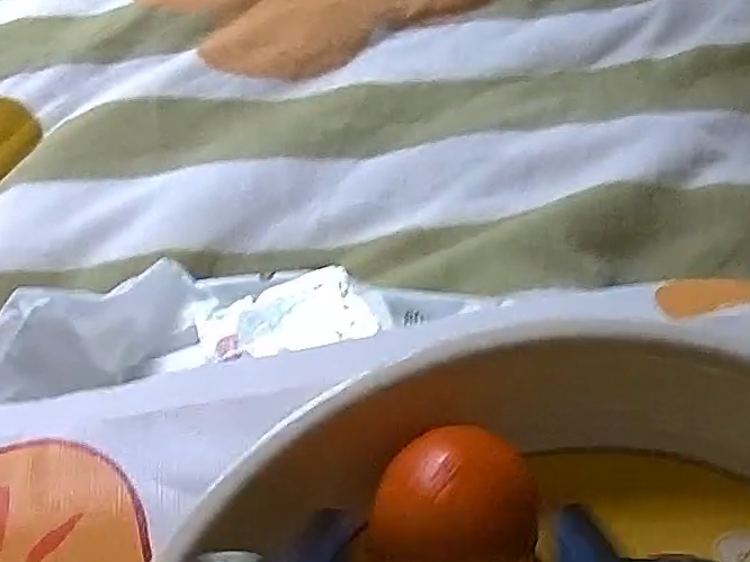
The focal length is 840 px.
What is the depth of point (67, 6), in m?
0.613
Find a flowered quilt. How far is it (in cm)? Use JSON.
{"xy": [432, 27], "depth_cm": 60.9}
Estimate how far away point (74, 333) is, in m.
0.348
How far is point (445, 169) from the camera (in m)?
0.523
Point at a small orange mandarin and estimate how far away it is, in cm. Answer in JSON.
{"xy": [452, 525], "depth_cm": 14.1}
